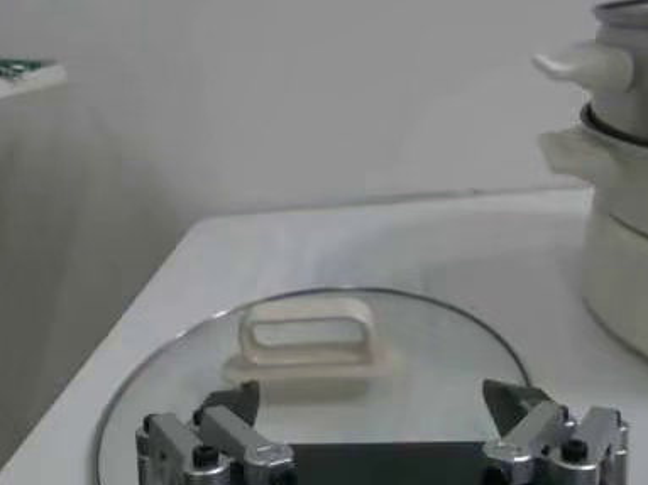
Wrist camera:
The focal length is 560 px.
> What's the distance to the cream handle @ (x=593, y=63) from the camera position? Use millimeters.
About 335 mm
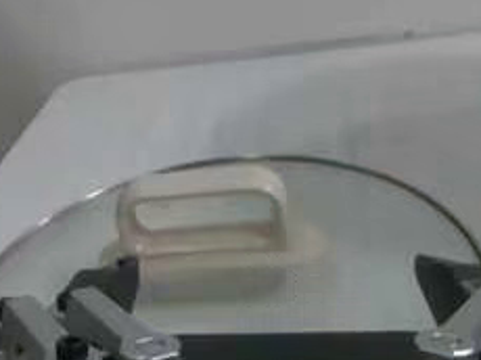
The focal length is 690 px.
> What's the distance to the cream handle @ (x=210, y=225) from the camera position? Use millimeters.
About 356 mm
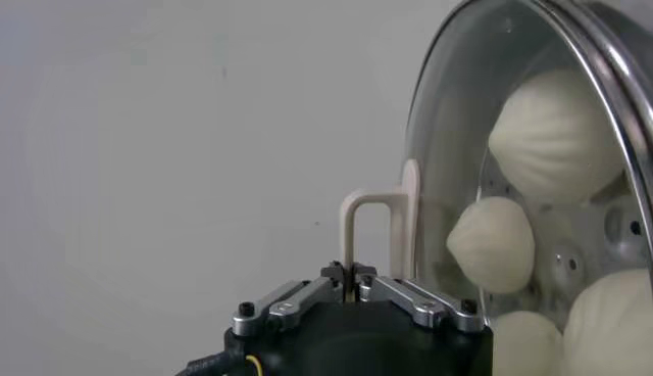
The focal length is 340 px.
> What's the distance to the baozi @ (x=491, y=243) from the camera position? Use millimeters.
About 252 mm
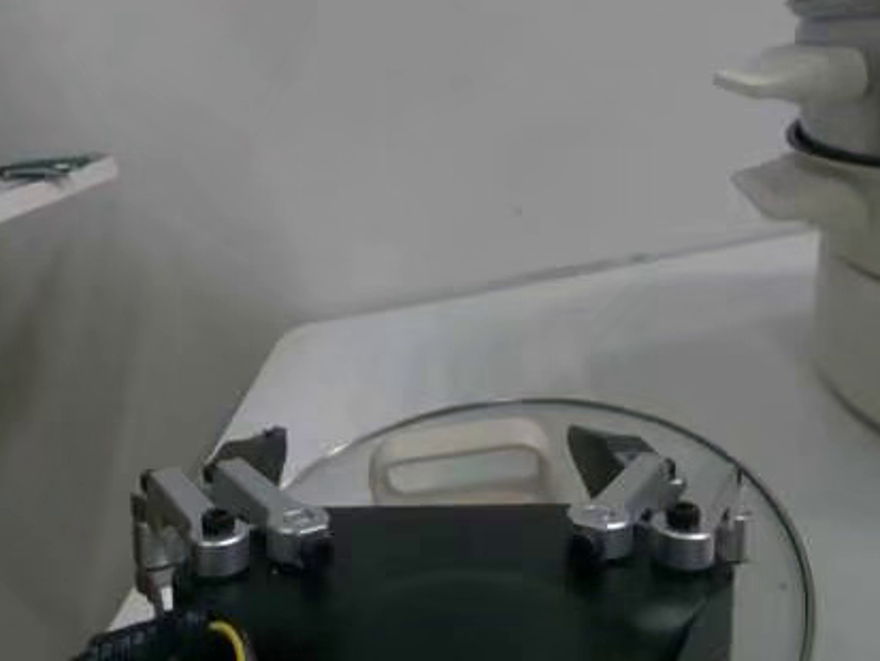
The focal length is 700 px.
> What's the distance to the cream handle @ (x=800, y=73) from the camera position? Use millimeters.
About 318 mm
